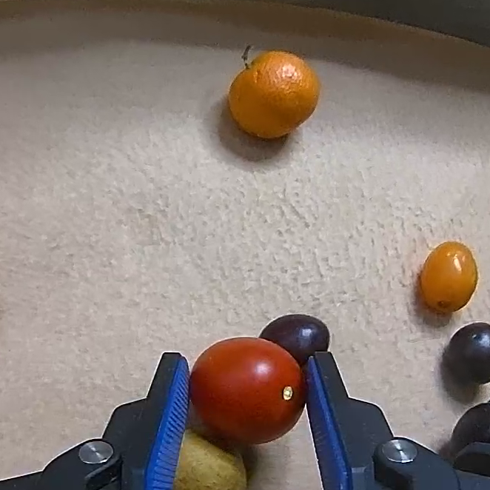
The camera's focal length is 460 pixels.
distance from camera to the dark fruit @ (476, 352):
6.0 in.
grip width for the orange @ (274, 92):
1.3 in.
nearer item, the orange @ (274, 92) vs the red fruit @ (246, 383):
The red fruit.
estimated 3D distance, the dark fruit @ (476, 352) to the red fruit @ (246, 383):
3.8 in.
